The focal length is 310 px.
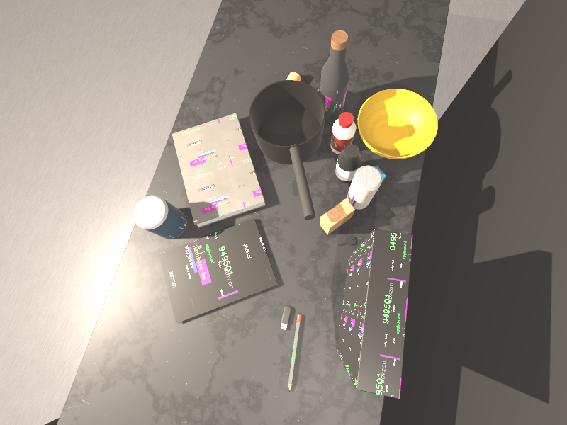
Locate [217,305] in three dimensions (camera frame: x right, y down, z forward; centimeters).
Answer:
(-14.3, 20.1, 67.7)

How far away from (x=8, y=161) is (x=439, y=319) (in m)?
2.465

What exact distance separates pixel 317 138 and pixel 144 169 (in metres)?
1.454

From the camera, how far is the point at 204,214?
0.717 meters

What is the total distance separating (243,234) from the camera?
28.14 inches

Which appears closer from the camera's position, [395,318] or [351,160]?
[395,318]

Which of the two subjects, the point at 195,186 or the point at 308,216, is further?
the point at 195,186

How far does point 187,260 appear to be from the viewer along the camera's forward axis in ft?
2.327

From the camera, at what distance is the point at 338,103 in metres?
0.720

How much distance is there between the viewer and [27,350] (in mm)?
1621

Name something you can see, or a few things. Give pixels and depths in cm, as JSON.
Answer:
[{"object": "can", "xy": [363, 186], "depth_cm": 59.5}, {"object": "bottle", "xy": [335, 76], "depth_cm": 64.1}, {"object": "pencil", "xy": [295, 351], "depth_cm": 64.3}]

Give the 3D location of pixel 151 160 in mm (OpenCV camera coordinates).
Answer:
(-784, -309, 1860)

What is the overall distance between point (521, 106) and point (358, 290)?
2.133 feet

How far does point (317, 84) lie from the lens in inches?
32.22

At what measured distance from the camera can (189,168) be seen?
2.461ft

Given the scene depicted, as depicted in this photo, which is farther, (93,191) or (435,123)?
(93,191)

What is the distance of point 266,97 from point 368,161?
28.7 cm

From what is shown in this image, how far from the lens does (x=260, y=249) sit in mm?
703
